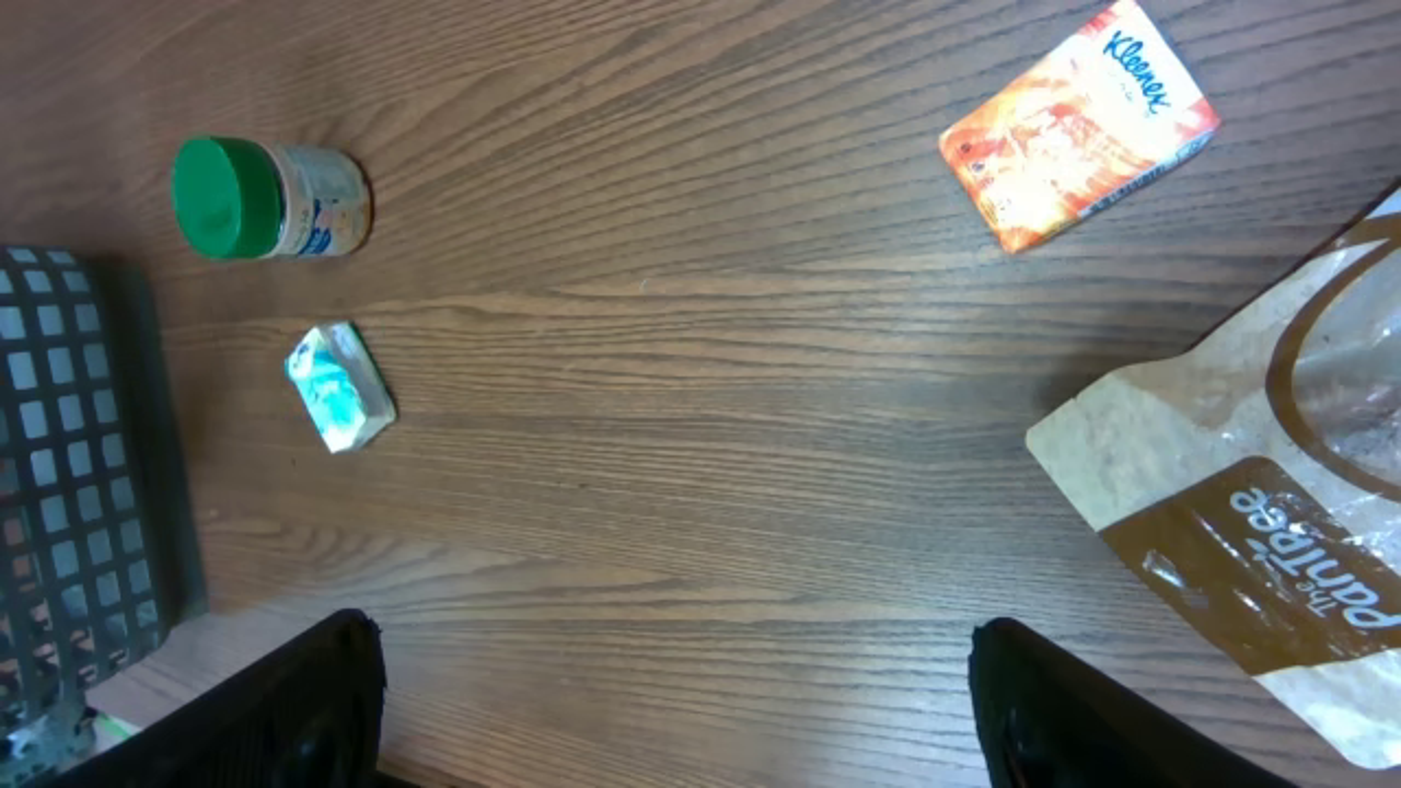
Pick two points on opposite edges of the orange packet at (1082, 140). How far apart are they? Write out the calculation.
True span ≈ 5.4 cm
Opposite edges: (1033, 66), (1119, 195)
Span in the image = √((1119 - 1033)² + (195 - 66)²) = 155 px
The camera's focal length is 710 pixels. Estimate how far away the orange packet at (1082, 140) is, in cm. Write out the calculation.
Distance from the camera = focal length × true span / span in the image = 710 × 5.4 / 155 = 24.7 cm
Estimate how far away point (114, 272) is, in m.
0.579
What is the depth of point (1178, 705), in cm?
28.5
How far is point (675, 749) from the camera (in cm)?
41.5
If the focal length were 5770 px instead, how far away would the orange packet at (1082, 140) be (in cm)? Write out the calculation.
Distance from the camera = focal length × true span / span in the image = 5770 × 5.4 / 155 = 201.0 cm
